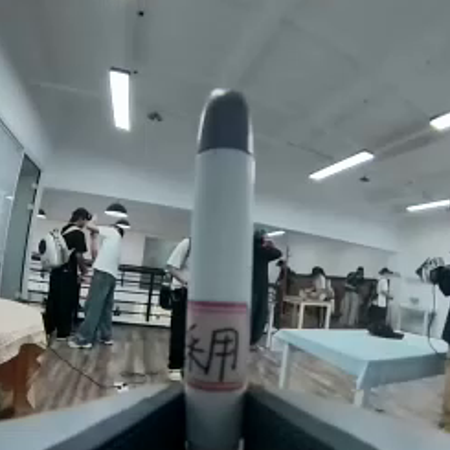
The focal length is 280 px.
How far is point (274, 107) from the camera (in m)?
3.839
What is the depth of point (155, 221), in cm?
493.0
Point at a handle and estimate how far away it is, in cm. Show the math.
Position in the image: (221, 234)
Opposite edges: (185, 378), (244, 381)
Size in pixels = √((244 − 185)² + (381 − 378)²) = 59 px
Physical size ≈ 2.1 cm
Depth = focal length × physical size ÷ size in pixels = 280 × 2.1 ÷ 59 = 10.0 cm
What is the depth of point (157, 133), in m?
4.667
